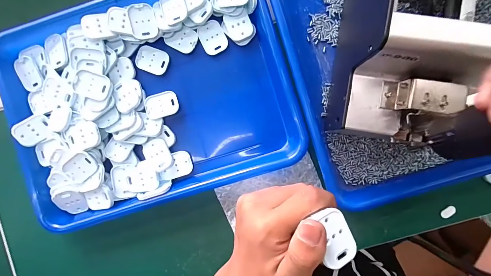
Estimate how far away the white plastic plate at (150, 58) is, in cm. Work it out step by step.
Endpoints: (136, 54), (168, 66)
True size: about 4.1 cm
Size in pixels = sqrt((168 - 136)^2 + (66 - 54)^2) = 34 px
Focal length: about 280 px
Depth = focal length * true size / size in pixels = 280 * 4.1 / 34 = 33.8 cm
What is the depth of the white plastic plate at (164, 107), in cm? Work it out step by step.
Endpoints: (145, 110), (178, 100)
True size: about 4.2 cm
Size in pixels = sqrt((178 - 145)^2 + (110 - 100)^2) = 34 px
Depth = focal length * true size / size in pixels = 280 * 4.2 / 34 = 34.6 cm
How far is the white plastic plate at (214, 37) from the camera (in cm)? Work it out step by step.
Endpoints: (207, 21), (223, 51)
True size: about 4.1 cm
Size in pixels = sqrt((223 - 207)^2 + (51 - 21)^2) = 34 px
Depth = focal length * true size / size in pixels = 280 * 4.1 / 34 = 33.8 cm
